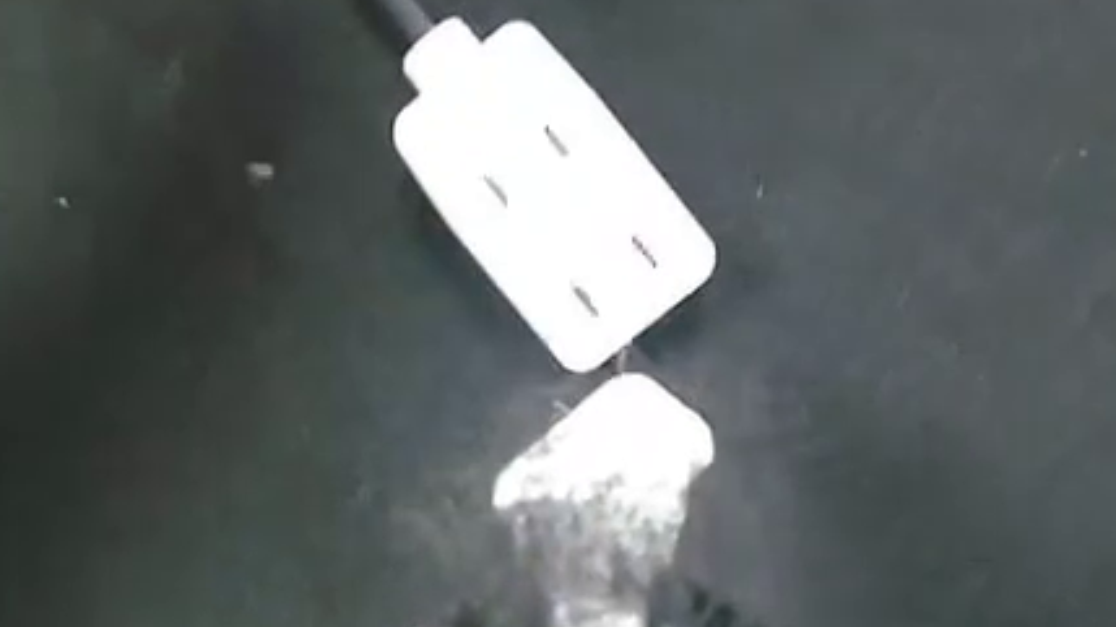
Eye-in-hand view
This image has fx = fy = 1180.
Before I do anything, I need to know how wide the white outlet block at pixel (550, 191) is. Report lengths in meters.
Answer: 0.031 m
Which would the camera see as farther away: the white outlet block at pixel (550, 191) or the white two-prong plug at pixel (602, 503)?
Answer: the white outlet block
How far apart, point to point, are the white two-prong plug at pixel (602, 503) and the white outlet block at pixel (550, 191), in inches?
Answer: 3.4 in
